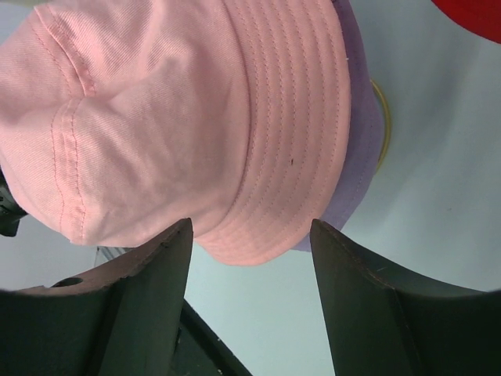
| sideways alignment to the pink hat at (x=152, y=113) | left by 4.6 cm |
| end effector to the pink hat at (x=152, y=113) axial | 3.6 cm |
